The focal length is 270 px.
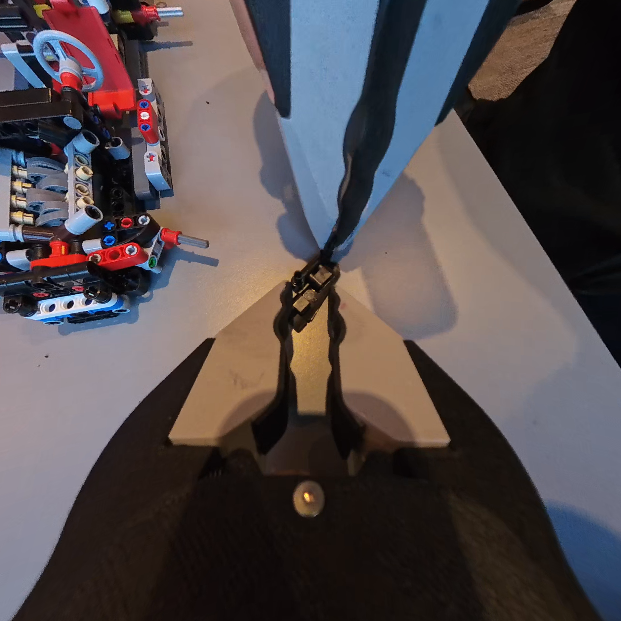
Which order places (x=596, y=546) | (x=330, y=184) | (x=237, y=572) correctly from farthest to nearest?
1. (x=596, y=546)
2. (x=330, y=184)
3. (x=237, y=572)

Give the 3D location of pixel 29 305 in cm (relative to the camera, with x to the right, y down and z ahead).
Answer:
(-12.5, -0.2, 11.9)

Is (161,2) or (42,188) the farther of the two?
(161,2)

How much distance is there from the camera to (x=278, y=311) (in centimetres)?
10.9

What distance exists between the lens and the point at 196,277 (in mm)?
153

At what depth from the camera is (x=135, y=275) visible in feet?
0.457

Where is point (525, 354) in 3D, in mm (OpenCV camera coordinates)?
(125, 26, 154)

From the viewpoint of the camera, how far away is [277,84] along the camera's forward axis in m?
0.081

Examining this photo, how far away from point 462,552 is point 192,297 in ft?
0.486

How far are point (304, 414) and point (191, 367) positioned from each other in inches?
2.94

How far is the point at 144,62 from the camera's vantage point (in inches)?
7.34

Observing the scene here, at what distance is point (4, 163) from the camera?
0.400ft

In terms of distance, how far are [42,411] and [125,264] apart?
0.274ft

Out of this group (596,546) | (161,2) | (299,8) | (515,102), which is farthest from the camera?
(515,102)

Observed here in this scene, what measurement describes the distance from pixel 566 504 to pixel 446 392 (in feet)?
0.440

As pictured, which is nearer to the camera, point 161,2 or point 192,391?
point 192,391

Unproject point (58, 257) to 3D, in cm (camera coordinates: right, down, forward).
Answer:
(-11.5, -2.4, 12.2)

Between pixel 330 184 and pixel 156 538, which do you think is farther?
pixel 330 184

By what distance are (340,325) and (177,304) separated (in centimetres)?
9.7

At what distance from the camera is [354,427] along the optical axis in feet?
0.225

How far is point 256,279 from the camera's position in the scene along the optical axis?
0.509 ft

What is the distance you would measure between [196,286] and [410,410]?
0.129m

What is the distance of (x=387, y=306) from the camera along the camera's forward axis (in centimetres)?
15.6
